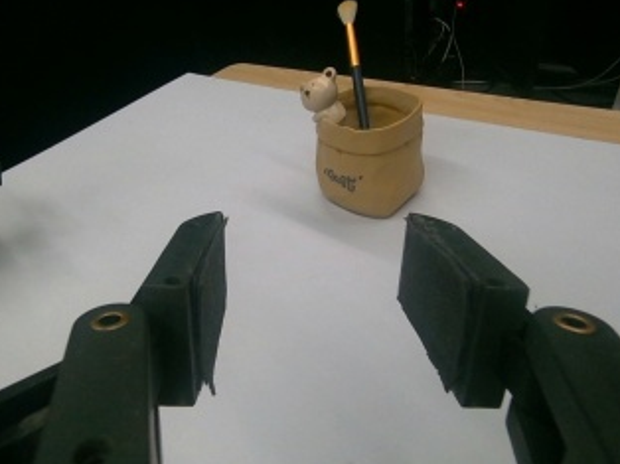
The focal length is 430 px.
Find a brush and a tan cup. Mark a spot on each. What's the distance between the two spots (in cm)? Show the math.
Brush: pixel (346, 16), depth: about 33.5 cm
Tan cup: pixel (370, 164), depth: about 30.2 cm
Offset across the image: about 12.2 cm
Depth offset = 33.5 - 30.2 = 3.3 cm
Distance = sqrt(offset across the image^2 + depth offset^2) = sqrt(12.2^2 + 3.3^2) = 12.6 cm
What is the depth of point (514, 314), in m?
0.072
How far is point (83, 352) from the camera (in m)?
0.062
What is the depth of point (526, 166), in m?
0.344
